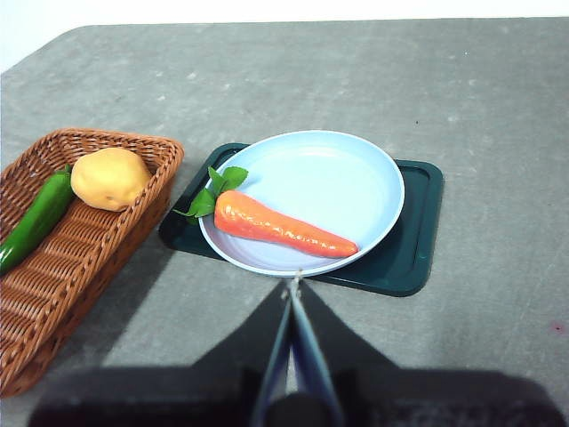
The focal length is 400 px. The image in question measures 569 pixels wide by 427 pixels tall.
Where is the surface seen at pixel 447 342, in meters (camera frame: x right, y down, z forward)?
(0.115, 0.097, 0.298)

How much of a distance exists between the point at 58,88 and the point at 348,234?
0.612 metres

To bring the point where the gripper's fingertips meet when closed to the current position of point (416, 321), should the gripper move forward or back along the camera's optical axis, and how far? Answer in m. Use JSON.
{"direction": "forward", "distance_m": 0.190}

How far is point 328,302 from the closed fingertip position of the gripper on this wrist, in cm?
22.0

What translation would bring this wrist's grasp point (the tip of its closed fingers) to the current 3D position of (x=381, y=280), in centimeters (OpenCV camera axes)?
(7.4, 2.7, 21.0)

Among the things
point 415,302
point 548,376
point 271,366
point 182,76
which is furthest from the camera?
point 182,76

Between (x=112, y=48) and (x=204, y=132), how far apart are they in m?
0.398

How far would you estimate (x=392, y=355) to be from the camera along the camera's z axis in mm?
298

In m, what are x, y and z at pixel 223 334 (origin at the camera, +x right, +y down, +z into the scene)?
(-0.056, 0.100, 0.330)

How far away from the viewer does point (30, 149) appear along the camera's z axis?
1.457ft

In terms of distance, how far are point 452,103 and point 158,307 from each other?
16.07 inches

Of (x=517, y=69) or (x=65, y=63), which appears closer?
(x=517, y=69)

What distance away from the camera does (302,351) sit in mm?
103

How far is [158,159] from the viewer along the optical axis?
43.1cm

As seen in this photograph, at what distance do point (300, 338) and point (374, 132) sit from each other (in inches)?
16.18

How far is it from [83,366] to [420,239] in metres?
0.303

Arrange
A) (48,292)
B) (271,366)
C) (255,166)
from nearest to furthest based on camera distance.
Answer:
1. (271,366)
2. (48,292)
3. (255,166)

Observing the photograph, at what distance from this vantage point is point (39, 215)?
40.3 centimetres

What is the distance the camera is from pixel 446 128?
0.464m

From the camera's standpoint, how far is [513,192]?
386mm

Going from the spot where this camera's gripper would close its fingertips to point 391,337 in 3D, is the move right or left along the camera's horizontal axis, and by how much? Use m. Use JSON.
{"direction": "right", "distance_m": 0.076}

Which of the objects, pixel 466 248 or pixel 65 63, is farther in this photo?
pixel 65 63

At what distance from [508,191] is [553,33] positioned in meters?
0.345

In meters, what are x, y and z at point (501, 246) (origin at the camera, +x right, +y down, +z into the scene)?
(0.181, 0.030, 0.346)

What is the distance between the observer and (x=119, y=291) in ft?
1.234

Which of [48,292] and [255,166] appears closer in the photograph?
[48,292]

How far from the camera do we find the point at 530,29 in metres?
0.590
